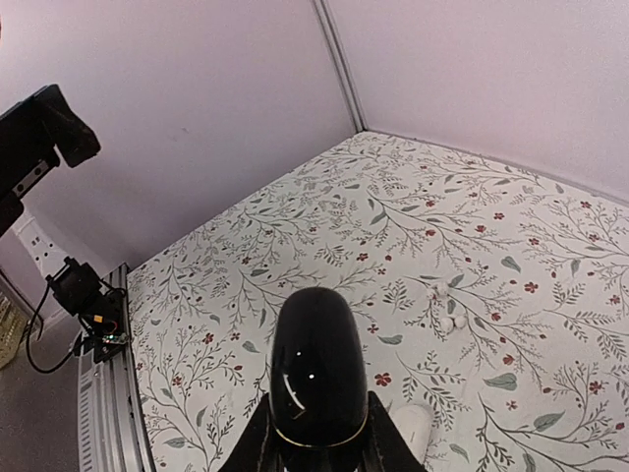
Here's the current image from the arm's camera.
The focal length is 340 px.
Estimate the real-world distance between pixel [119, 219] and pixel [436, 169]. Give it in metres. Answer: 0.700 metres
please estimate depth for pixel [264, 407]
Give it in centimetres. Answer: 7.6 centimetres
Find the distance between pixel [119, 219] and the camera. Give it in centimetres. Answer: 69.4 centimetres
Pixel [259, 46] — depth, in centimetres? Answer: 71.4 centimetres
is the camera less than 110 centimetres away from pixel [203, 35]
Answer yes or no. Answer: Yes
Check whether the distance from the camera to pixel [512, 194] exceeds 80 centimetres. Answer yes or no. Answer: No
